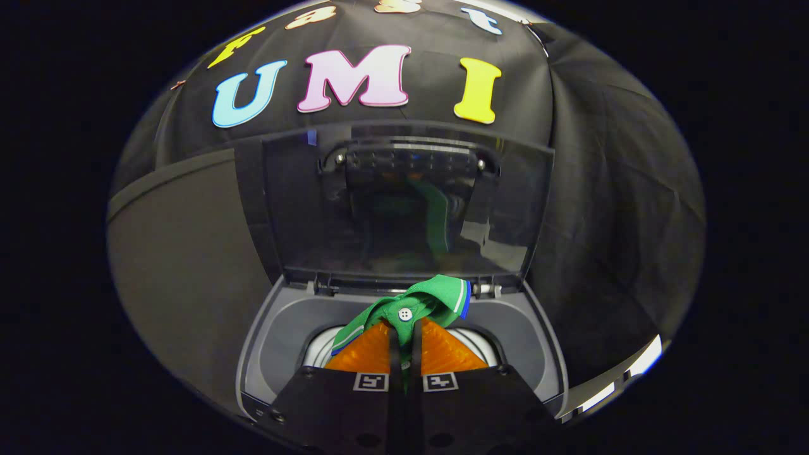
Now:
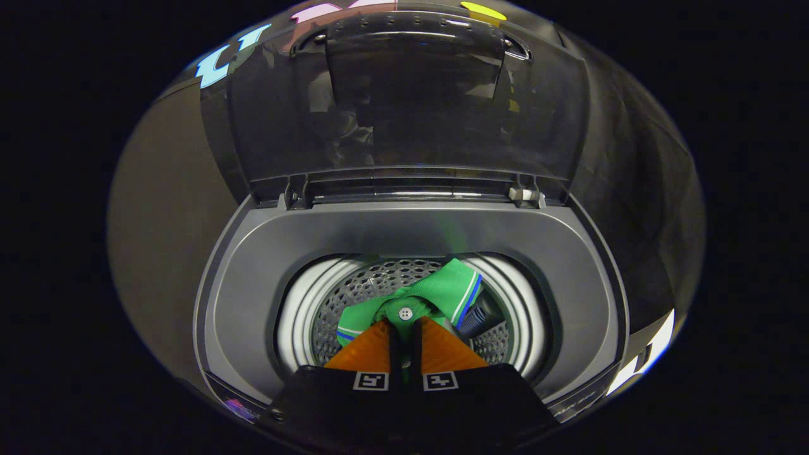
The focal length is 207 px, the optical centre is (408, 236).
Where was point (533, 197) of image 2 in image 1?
[490, 290]
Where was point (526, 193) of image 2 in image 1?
[484, 288]
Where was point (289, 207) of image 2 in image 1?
[316, 293]
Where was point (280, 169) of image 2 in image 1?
[309, 261]
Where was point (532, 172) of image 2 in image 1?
[492, 272]
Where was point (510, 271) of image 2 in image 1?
[475, 339]
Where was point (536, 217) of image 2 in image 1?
[491, 304]
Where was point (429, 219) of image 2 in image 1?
hidden
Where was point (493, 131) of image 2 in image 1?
[463, 245]
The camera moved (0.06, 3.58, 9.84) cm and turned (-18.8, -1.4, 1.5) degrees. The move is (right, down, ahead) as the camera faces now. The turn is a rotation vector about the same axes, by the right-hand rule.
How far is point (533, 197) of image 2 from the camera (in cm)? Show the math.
In image 1: (490, 290)
Lens distortion: too large to triangulate
Estimated depth ≈ 18.4 cm
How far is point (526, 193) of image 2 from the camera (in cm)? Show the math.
In image 1: (484, 288)
Lens distortion: too large to triangulate
Estimated depth ≈ 18.6 cm
